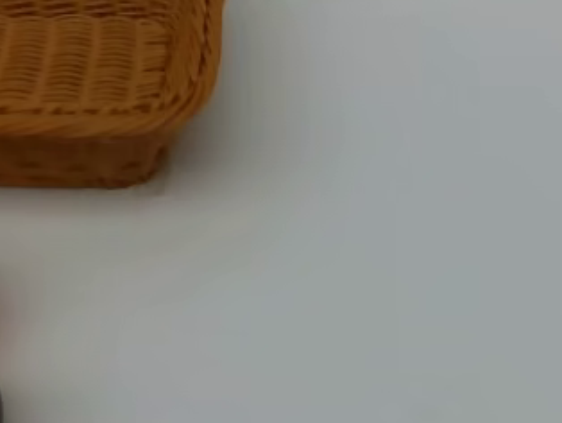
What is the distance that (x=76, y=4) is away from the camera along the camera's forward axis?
25.58 inches

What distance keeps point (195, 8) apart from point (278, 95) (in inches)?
2.89

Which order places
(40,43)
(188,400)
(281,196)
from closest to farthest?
1. (188,400)
2. (281,196)
3. (40,43)

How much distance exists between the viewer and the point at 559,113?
591 millimetres

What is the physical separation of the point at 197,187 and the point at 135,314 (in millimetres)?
89

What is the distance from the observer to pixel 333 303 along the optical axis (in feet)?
1.613

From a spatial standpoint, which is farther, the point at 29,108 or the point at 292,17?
the point at 292,17

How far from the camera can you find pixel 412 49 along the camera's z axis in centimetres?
63.4

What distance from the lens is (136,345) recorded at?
1.556ft

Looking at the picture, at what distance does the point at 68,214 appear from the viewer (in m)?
0.535

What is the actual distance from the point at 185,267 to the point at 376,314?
94mm

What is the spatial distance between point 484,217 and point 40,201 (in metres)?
0.221

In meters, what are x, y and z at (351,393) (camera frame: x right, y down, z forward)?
(0.030, 0.077, 0.454)

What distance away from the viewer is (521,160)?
0.563m

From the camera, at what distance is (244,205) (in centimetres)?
54.0

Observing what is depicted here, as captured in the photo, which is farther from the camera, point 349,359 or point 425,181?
point 425,181

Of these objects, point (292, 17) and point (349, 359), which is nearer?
point (349, 359)

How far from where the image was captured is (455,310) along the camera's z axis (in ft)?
1.601

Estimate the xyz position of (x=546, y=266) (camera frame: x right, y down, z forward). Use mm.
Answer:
(124, 26, 508)

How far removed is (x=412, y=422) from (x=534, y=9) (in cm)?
31.5

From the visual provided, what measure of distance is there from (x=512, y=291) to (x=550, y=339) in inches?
1.24

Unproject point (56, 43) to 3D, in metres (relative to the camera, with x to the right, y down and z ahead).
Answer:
(-0.131, -0.097, 0.637)

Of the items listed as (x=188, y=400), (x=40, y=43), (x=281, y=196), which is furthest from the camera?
(x=40, y=43)
